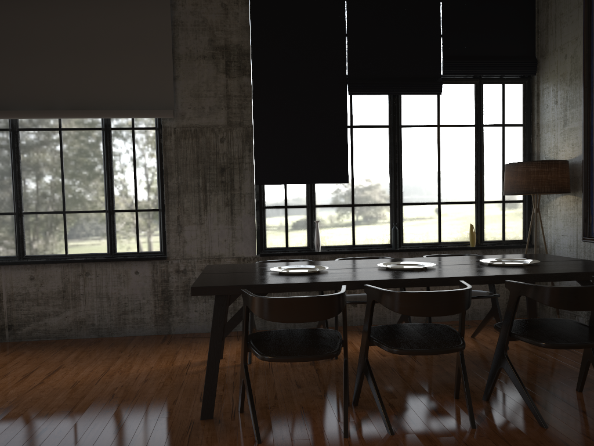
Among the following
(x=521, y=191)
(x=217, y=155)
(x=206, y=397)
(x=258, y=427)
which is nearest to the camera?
(x=258, y=427)

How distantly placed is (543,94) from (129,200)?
5602 mm

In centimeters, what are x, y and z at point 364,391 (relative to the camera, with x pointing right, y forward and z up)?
(57, 437, -129)

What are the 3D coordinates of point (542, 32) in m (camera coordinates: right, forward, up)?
(3.25, 6.79, 2.73)

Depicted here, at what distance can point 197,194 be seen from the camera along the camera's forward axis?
6545 millimetres

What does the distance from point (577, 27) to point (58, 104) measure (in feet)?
20.7

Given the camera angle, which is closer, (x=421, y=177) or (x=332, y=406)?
(x=332, y=406)

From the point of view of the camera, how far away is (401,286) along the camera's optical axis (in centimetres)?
396

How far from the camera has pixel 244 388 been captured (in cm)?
385

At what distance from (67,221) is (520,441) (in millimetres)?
5597

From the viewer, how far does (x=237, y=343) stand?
6.07 meters

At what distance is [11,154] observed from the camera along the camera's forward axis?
6.38 meters

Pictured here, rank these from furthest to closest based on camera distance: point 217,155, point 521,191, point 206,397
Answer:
1. point 217,155
2. point 521,191
3. point 206,397

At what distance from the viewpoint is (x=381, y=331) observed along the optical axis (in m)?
3.96

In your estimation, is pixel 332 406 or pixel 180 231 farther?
pixel 180 231

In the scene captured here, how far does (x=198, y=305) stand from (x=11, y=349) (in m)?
2.20

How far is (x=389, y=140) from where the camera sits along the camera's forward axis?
6857 millimetres

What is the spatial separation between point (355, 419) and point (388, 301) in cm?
97

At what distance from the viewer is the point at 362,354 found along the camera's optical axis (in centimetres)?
387

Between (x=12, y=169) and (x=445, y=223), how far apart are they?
563cm

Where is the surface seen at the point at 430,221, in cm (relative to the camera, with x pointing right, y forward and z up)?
(180, 697, 24)

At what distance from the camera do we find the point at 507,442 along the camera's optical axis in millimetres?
3351

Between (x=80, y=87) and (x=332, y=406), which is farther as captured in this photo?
(x=80, y=87)
